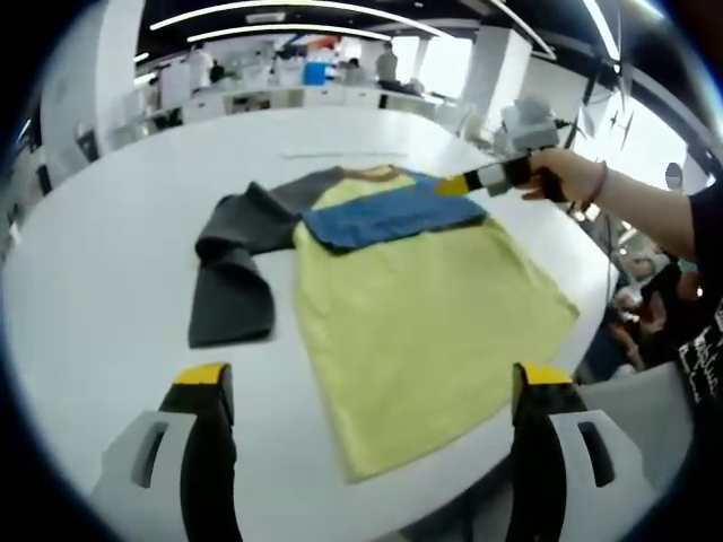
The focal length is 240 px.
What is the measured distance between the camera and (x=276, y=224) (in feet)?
0.905

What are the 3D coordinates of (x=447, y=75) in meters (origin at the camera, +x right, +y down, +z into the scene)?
(1.674, -4.109, 3.770)

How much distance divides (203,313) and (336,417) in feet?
0.491

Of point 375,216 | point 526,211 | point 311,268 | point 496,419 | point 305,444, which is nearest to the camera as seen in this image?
point 305,444

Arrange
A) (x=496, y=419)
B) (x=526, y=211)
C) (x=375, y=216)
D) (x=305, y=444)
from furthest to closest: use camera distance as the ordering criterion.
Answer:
(x=526, y=211) > (x=375, y=216) > (x=496, y=419) > (x=305, y=444)

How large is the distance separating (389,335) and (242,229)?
201mm

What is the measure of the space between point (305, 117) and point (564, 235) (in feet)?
2.830

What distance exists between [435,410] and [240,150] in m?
0.593

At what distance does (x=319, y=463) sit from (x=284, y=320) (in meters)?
0.125

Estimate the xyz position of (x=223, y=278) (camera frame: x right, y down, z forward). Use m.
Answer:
(-0.150, 0.013, 0.211)

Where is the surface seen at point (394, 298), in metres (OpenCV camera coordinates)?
(0.024, 0.033, 0.234)

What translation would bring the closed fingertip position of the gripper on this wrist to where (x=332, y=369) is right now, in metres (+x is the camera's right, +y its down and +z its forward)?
(-0.027, 0.032, 0.052)

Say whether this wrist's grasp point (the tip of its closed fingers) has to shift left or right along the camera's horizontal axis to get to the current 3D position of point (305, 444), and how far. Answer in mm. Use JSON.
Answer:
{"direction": "left", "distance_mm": 43}

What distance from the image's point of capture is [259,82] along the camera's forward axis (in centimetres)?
151.3

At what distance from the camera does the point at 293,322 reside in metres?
0.199

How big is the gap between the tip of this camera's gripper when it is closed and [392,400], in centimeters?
7.0

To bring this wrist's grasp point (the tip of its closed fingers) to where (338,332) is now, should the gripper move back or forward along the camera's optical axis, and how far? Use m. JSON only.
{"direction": "forward", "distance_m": 0.075}

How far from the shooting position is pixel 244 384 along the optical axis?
15.1cm

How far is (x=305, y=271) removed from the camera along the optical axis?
0.236 meters

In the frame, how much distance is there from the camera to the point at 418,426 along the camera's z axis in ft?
0.495

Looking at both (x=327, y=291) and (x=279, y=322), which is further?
(x=327, y=291)

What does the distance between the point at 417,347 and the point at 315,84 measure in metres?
2.528

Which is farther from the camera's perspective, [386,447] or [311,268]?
[311,268]

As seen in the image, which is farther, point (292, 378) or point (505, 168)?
point (505, 168)

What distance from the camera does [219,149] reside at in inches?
17.75

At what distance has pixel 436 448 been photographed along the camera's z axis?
0.138 metres

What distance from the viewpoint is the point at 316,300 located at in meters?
0.218
